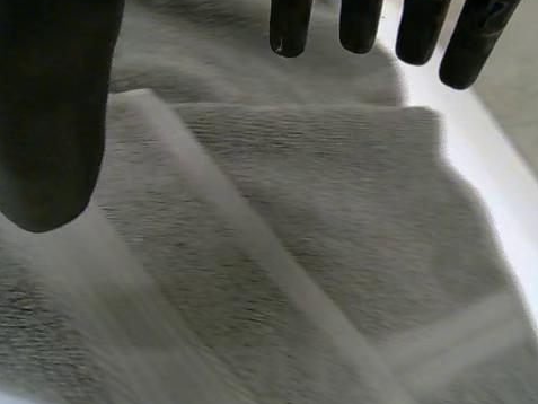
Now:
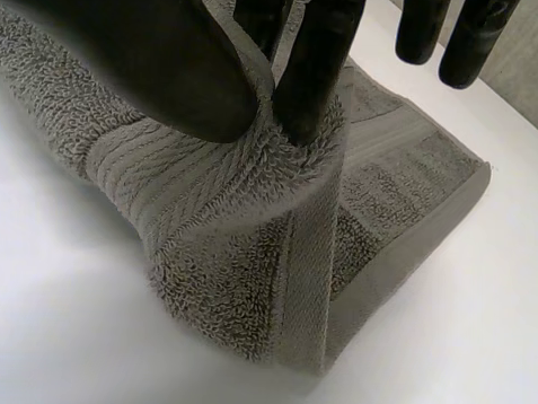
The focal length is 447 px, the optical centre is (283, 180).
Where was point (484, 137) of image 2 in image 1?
out of view
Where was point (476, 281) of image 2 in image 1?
out of view
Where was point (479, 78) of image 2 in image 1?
out of view
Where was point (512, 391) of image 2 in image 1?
out of view
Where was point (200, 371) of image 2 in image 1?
out of view
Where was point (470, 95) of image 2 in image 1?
out of view
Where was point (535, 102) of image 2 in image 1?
out of view
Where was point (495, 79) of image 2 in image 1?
out of view
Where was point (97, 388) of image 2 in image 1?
out of view
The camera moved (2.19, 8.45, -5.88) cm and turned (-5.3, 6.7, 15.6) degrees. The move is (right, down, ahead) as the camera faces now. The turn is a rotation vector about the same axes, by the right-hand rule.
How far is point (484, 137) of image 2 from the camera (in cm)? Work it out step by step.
Same point in image 1: out of view, so can't triangulate
Estimated depth ~ 51.8 cm
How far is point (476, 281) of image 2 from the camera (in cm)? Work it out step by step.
Same point in image 1: out of view, so can't triangulate
Estimated depth ~ 33.0 cm
